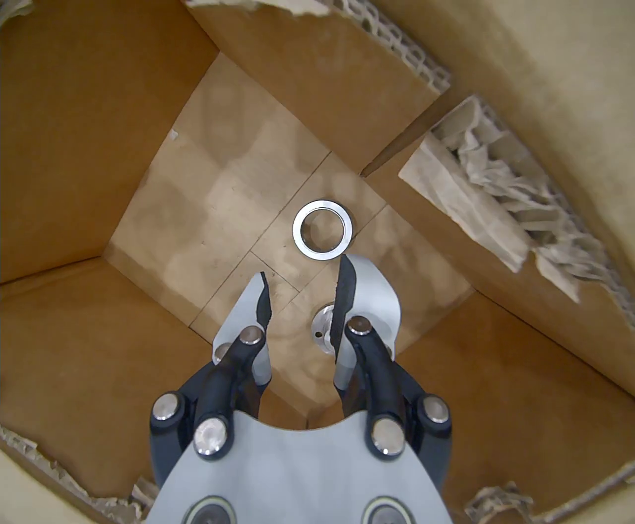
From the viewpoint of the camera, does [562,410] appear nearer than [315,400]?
Yes

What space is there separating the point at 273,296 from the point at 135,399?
0.129 meters

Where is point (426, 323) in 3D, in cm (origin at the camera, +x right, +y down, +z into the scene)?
(10.6, 5.6, 22.3)

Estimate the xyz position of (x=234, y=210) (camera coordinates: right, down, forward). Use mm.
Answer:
(-71, -47, 217)

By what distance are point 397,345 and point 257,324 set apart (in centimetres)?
17.8

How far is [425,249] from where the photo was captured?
0.687 feet

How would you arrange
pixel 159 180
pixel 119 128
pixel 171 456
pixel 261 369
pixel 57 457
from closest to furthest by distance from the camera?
pixel 171 456, pixel 261 369, pixel 57 457, pixel 119 128, pixel 159 180

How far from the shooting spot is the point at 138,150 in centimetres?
19.1

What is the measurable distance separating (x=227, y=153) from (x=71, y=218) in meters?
0.134

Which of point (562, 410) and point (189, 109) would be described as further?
point (189, 109)

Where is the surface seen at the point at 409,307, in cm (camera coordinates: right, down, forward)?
(9.0, 4.1, 22.5)

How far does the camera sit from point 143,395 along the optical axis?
179 mm

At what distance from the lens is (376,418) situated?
0.204 ft

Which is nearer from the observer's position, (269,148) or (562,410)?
(562,410)

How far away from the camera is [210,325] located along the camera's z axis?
251 millimetres

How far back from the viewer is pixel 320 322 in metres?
0.228

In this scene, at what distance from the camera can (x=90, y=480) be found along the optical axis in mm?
125

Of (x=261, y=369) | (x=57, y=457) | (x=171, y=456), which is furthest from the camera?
(x=57, y=457)

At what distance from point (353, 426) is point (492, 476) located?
0.104m

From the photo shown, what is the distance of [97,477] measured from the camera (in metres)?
0.128

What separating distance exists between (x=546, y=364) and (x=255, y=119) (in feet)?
0.842

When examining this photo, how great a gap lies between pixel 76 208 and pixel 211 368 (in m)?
0.198

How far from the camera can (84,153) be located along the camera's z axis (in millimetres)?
156
